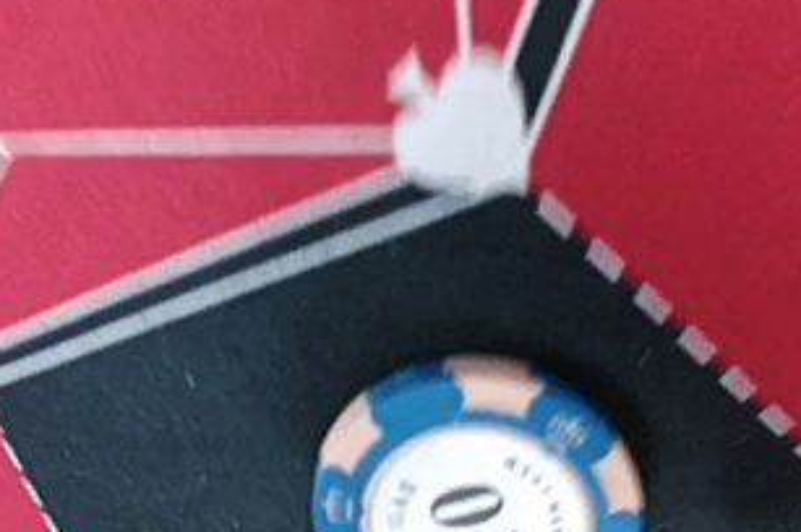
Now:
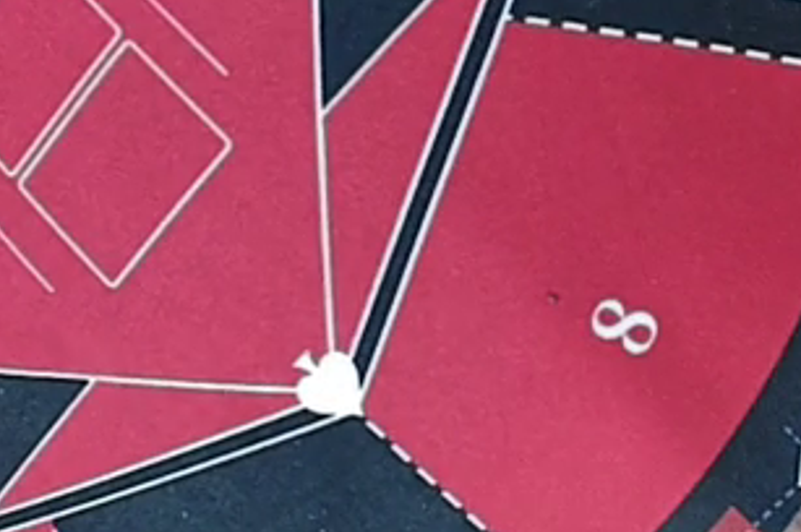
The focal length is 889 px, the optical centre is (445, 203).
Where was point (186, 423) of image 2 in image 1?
[178, 216]
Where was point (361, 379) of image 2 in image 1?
[530, 109]
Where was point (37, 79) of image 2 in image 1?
out of view
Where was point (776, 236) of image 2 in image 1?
out of view
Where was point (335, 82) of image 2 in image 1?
out of view
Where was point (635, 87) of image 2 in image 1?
out of view
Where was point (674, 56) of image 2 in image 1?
out of view
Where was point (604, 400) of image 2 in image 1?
out of view
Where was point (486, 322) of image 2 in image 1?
out of view
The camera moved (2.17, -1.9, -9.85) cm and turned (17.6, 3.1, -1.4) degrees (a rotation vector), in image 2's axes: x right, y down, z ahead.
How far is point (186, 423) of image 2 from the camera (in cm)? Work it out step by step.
In image 1: (178, 216)
Lens distortion: too large to triangulate
Depth ≈ 19.5 cm
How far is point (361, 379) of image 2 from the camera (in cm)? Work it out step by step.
In image 1: (530, 109)
Lens distortion: small
Without the rotation = (530, 109) rotated by (-17.6, -3.1, 1.4) degrees = (481, 386)
Shift in x = 481 - 361 = 120 px
Pixels from centre = 481 - 445 = 36 px
Depth = (focal length × move right - pixels from centre × move ahead) / shift = (889 × 2.17 - 36 × (-9.85)) / 120 = (1929.13 - (-354.6)) / 120 = 2283.73 / 120 = 19.0 cm
